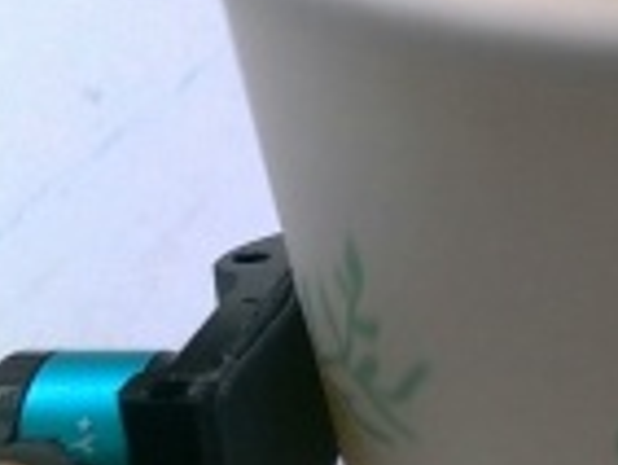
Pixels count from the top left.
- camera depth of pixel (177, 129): 0.186 metres
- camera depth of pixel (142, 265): 0.164 metres
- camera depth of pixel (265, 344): 0.082 metres
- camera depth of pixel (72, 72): 0.202 metres
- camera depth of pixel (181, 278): 0.160 metres
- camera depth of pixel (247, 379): 0.079 metres
